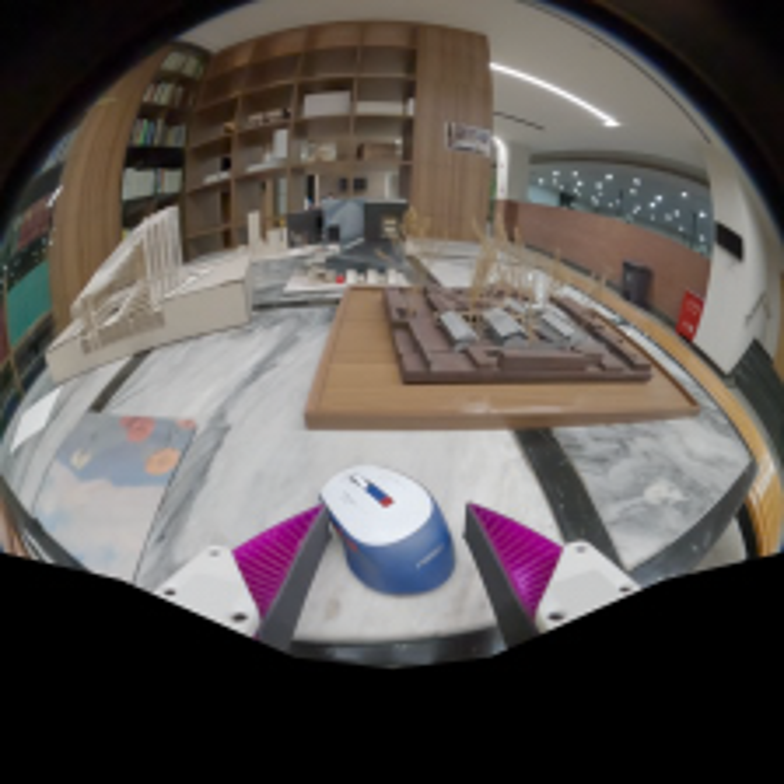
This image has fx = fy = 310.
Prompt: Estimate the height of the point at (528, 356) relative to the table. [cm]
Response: 5 cm

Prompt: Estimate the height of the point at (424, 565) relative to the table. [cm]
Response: 3 cm

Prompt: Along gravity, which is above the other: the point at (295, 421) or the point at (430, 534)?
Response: the point at (430, 534)

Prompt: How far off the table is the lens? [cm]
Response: 20 cm

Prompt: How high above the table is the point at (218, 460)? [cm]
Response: 0 cm

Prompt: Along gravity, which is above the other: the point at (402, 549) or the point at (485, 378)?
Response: the point at (402, 549)

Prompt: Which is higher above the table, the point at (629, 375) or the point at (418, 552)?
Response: the point at (418, 552)

